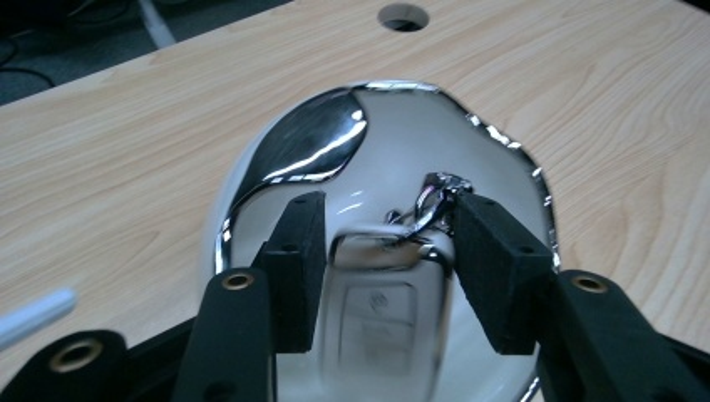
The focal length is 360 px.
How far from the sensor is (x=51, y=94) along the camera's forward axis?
283mm

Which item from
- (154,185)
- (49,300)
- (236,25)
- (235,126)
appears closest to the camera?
(49,300)

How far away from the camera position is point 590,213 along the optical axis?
233mm

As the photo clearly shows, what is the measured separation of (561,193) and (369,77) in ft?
0.557

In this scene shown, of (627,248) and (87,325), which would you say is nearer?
(87,325)

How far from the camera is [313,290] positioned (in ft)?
0.269

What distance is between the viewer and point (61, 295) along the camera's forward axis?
9.1 centimetres

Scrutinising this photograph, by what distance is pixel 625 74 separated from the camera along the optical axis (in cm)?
30.9

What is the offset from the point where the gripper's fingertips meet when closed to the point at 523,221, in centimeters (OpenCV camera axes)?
(5.8, 0.1, 3.2)

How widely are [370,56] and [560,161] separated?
175mm

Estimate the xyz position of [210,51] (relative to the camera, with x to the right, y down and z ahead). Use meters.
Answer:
(-0.127, -0.131, 0.316)

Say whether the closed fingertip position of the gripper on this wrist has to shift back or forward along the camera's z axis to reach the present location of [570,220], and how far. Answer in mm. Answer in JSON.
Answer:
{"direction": "forward", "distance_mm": 117}

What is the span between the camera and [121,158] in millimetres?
252

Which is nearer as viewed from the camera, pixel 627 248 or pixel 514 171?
pixel 514 171

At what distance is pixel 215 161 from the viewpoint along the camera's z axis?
0.825ft

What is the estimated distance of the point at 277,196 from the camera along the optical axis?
0.102 meters

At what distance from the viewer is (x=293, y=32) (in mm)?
332

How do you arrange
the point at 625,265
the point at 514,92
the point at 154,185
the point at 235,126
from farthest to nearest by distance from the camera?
1. the point at 514,92
2. the point at 235,126
3. the point at 154,185
4. the point at 625,265

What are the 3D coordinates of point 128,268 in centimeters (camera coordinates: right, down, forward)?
(-13.1, 3.9, 20.9)

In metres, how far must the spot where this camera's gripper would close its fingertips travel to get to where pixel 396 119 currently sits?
0.048

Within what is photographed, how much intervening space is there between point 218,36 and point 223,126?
0.114 metres

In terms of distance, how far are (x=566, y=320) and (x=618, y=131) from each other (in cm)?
27.6

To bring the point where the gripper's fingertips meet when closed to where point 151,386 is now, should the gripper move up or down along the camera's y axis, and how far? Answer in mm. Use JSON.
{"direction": "down", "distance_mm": 23}

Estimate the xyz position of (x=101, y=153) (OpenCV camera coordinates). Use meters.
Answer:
(-0.179, -0.034, 0.254)

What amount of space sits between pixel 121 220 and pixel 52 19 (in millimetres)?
1621

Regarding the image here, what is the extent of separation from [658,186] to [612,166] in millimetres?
31

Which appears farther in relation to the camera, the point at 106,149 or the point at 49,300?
the point at 106,149
